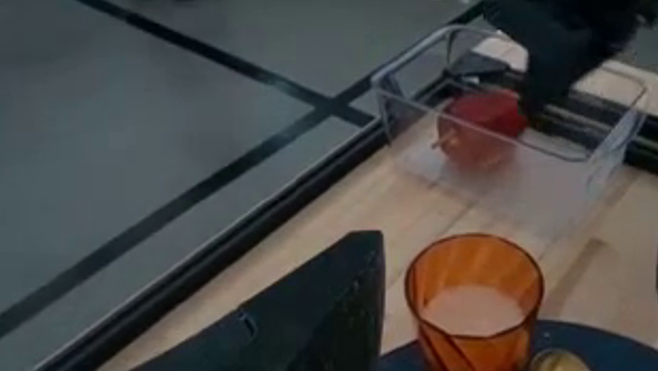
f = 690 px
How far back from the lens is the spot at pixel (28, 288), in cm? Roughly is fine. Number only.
192
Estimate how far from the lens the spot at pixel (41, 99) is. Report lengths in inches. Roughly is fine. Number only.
104
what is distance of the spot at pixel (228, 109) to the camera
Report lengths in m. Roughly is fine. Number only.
2.46
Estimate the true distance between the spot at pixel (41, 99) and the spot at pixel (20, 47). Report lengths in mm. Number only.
449
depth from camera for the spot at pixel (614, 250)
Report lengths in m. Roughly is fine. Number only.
0.59
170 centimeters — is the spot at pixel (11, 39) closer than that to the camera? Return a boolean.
False
